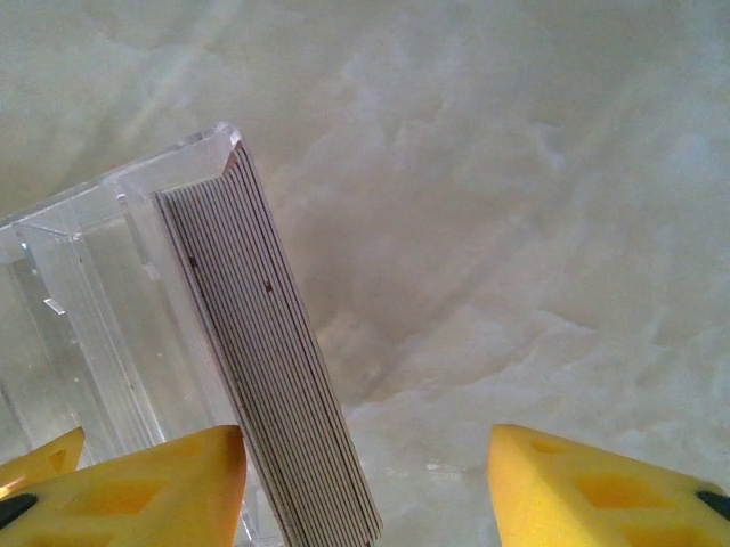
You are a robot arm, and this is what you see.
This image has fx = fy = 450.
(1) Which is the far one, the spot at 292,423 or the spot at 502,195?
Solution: spot at 502,195
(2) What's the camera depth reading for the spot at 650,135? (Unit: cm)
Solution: 15.4
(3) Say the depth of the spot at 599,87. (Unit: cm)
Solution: 15.3
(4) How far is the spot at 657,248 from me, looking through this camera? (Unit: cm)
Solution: 15.9
